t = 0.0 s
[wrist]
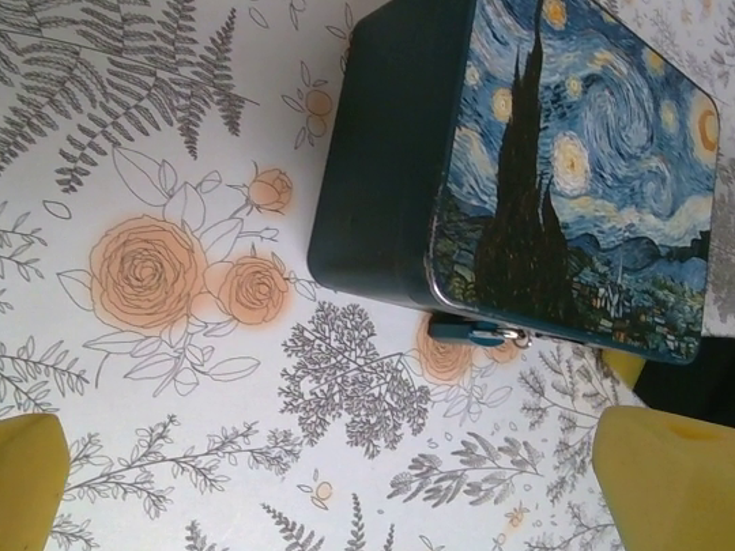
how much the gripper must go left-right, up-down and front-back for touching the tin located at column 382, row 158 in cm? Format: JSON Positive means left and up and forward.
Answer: {"left_cm": -2.0, "up_cm": 1.6, "forward_cm": 11.1}
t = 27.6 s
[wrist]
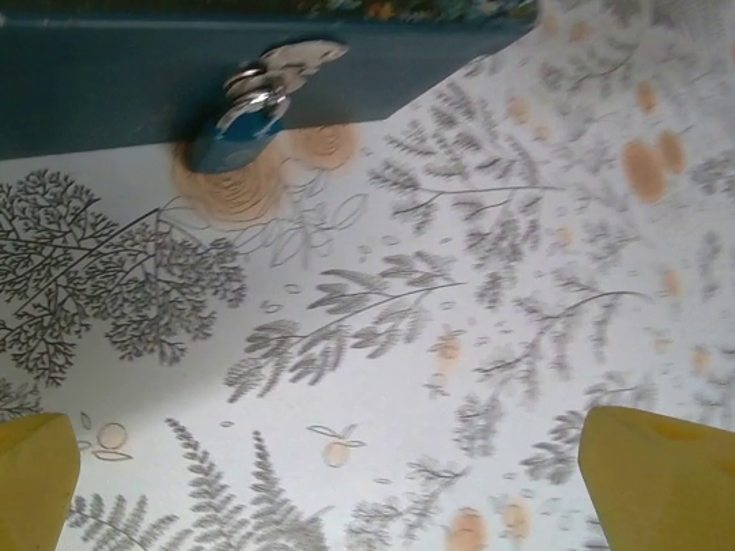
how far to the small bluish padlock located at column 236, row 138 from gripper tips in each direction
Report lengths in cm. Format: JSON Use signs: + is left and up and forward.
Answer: {"left_cm": 2.7, "up_cm": 3.1, "forward_cm": 8.4}
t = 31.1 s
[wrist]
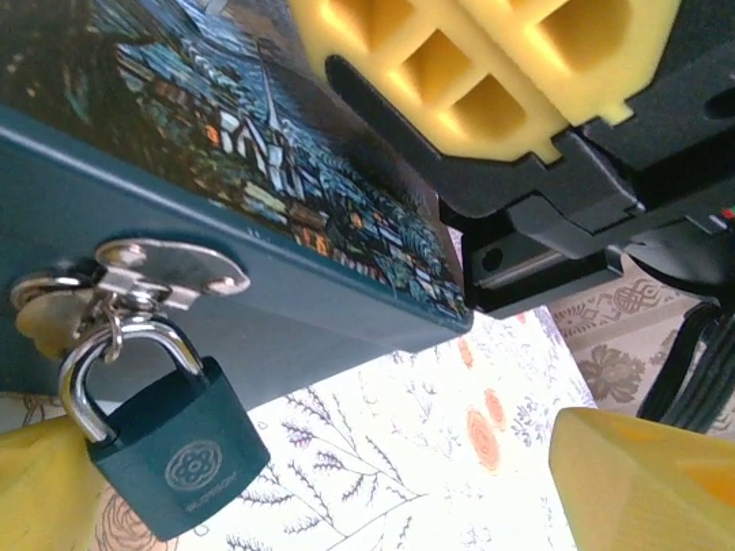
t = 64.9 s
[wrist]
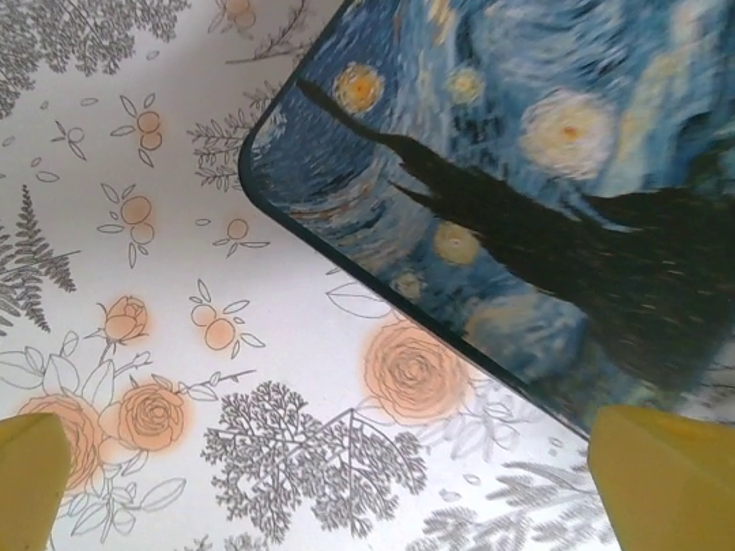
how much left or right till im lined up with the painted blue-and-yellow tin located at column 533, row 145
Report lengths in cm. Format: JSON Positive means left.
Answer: {"left_cm": -5.2}
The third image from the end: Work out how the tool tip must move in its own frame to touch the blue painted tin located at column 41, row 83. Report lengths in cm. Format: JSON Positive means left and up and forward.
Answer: {"left_cm": 6.0, "up_cm": 5.3, "forward_cm": 4.3}
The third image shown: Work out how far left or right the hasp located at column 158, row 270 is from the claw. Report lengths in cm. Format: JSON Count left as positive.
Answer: {"left_cm": 2.3}
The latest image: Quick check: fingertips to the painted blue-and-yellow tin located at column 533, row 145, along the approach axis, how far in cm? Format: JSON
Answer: {"result_cm": 6.2}
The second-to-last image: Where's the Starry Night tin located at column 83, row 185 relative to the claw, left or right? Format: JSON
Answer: {"result": "left"}
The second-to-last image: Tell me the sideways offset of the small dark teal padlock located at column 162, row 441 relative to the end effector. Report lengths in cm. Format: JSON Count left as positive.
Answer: {"left_cm": 2.6}
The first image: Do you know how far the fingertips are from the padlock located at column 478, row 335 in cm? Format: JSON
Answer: {"result_cm": 15.0}
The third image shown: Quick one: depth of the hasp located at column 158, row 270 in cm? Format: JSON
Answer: {"result_cm": 7.2}
